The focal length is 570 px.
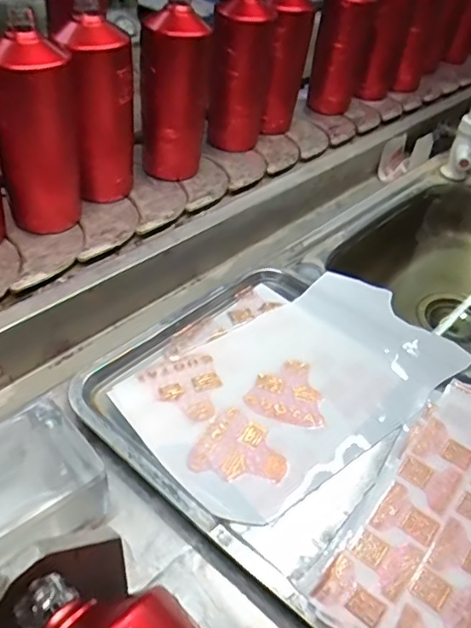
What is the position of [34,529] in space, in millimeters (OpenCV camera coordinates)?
(-129, 139, 367)

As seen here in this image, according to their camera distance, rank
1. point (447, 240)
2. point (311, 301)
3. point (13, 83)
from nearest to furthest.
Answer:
point (13, 83) < point (311, 301) < point (447, 240)

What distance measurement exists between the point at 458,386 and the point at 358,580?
8.68 inches

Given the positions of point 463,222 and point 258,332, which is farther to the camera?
point 463,222

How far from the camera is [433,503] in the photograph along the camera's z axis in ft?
1.437

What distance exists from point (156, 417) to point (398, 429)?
209 millimetres

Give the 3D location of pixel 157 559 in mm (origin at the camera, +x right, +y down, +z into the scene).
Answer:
(-54, 170, 394)

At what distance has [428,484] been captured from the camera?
450 millimetres

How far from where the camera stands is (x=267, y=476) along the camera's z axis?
0.444 meters

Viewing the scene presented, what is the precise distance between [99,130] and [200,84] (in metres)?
0.150

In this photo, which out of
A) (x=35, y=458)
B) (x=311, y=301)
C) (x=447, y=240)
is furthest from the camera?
(x=447, y=240)

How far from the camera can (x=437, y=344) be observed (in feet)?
1.796

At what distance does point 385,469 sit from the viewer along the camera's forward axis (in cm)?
46.0

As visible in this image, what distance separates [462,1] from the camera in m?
1.177

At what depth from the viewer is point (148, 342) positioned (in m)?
0.537

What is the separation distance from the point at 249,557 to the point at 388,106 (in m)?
0.889

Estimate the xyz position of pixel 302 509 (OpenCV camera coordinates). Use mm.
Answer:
(51, 146, 426)

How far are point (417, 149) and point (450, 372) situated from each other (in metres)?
0.486

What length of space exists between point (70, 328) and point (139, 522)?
21.7cm

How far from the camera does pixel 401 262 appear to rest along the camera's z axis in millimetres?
1015

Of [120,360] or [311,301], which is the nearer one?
[120,360]

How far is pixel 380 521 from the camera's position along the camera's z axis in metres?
0.424

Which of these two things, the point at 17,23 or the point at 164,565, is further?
the point at 17,23
